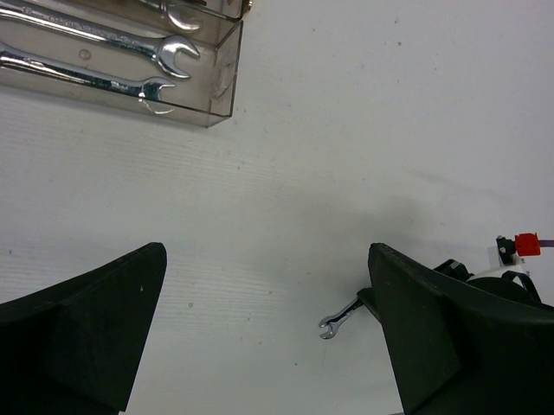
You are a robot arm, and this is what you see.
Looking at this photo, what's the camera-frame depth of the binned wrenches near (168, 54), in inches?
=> I'd estimate 11.9 in.
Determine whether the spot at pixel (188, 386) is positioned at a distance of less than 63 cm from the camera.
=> Yes.
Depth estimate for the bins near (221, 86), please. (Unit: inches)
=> Looks like 11.4 in.
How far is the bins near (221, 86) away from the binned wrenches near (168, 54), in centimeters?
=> 6.2 cm or so.
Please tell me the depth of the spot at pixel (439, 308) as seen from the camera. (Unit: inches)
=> Estimated at 3.3 in.
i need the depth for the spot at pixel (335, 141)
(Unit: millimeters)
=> Roughly 394 mm from the viewpoint.
